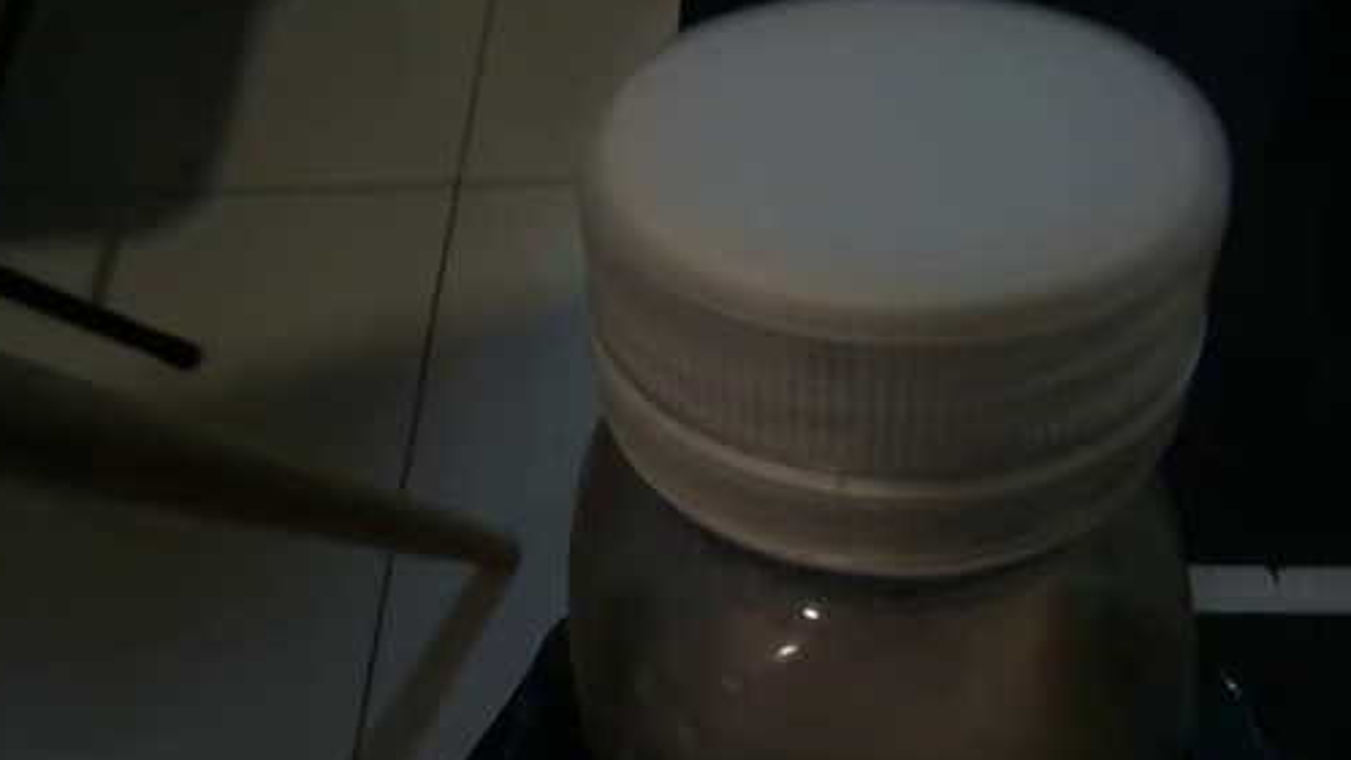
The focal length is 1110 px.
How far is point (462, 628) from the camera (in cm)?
84.4
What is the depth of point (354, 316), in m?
0.923
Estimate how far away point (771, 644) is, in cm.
6.1
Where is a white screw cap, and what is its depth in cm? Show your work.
Position in the image: (910, 215)
Edges: (583, 248), (1206, 317)
Size in the image = √((1206 - 583)² + (317 - 248)²) = 627 px
Real size ≈ 3.4 cm
Distance = focal length × real size / size in the image = 1110 × 3.4 / 627 = 6.0 cm
